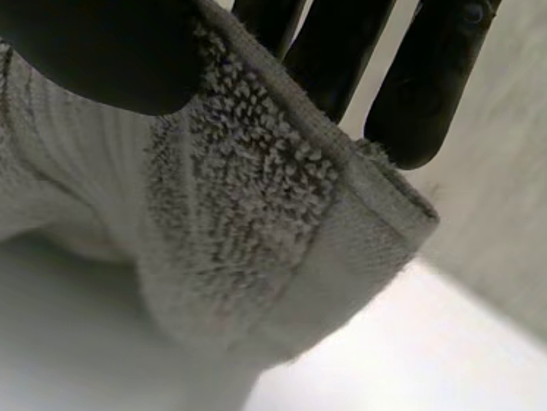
Does pixel x=497, y=369 fall at a range of less than 30 cm from the camera? (yes/no)
No
Does pixel x=496, y=360 fall at a range of less than 28 cm from the camera? (yes/no)
No
Does pixel x=398, y=311 fall at a range of less than 30 cm from the camera? (yes/no)
No
Does pixel x=531, y=380 fall at a range of less than 40 cm from the camera? (yes/no)
No
Does pixel x=423, y=333 fall at a range of less than 40 cm from the camera? (yes/no)
No
Does pixel x=392, y=306 fall at a range of less than 29 cm from the camera? (yes/no)
No
Please tell me the depth of pixel x=493, y=234 as seen from the camera. Report lengths in cm. Number only.
64.5
